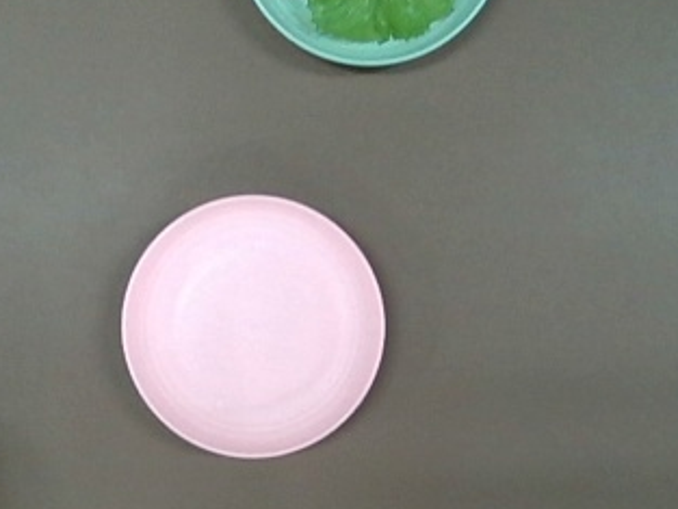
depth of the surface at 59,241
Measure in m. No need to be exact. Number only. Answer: 0.65
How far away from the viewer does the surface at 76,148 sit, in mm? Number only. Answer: 646
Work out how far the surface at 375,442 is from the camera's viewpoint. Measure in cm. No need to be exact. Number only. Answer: 66
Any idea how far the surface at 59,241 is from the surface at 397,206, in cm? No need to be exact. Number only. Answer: 26
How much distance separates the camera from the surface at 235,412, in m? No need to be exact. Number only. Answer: 0.65
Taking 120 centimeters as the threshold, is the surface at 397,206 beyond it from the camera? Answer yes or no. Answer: no
